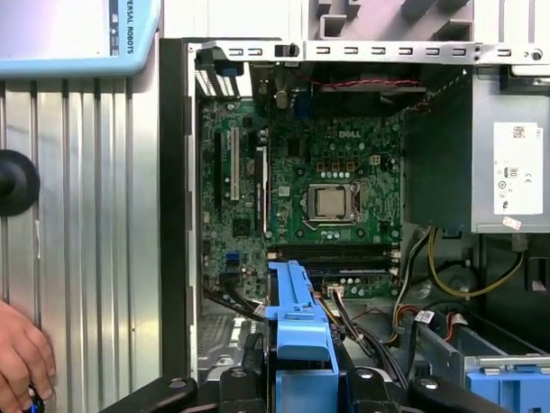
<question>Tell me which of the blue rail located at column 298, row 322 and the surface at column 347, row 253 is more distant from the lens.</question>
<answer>The surface at column 347, row 253.</answer>
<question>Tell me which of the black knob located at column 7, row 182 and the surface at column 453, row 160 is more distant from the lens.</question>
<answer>The black knob located at column 7, row 182.</answer>
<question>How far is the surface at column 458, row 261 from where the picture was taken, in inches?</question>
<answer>About 17.9 in.</answer>
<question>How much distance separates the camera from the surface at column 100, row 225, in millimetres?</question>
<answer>About 450 mm.</answer>
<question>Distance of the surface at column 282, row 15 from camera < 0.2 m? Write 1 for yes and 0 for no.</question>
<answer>0</answer>
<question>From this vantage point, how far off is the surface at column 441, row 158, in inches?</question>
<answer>About 14.1 in.</answer>
